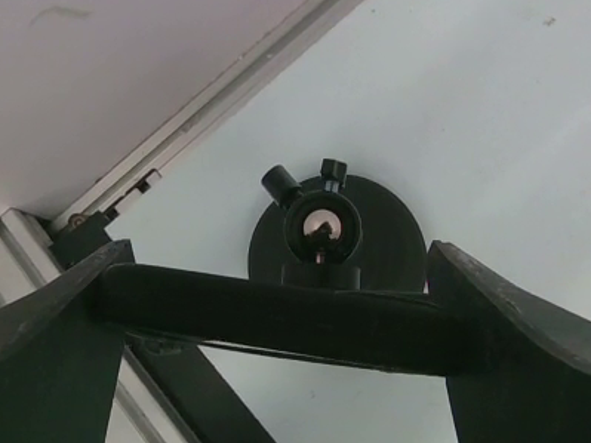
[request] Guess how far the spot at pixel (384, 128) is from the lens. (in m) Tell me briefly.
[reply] Somewhere near 0.392 m.
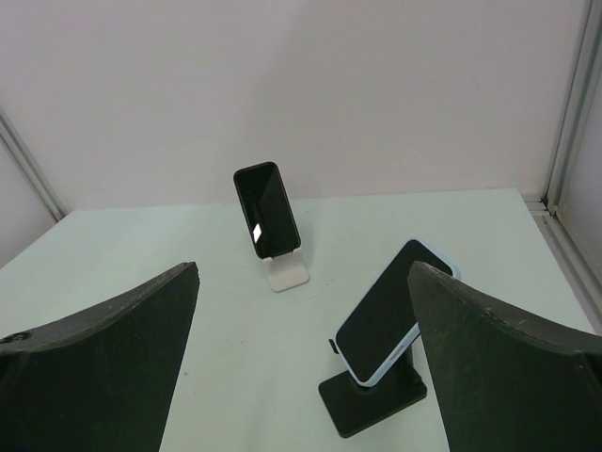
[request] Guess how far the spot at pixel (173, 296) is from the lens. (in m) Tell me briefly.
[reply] Somewhere near 0.125 m.
